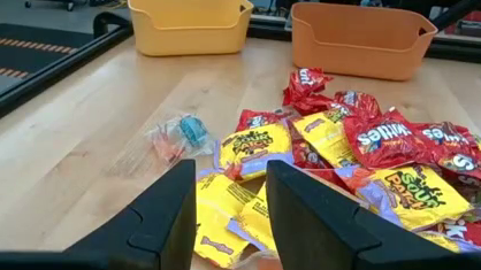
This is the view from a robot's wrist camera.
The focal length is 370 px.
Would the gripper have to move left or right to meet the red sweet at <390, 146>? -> right
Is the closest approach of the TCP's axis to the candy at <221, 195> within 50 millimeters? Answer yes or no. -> no
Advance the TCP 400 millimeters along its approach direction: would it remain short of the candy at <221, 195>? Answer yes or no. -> no
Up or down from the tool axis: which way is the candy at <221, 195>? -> down
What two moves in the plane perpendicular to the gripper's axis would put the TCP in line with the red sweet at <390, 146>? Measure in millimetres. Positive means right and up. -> [146, -78]
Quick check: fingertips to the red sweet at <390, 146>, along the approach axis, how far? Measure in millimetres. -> 186
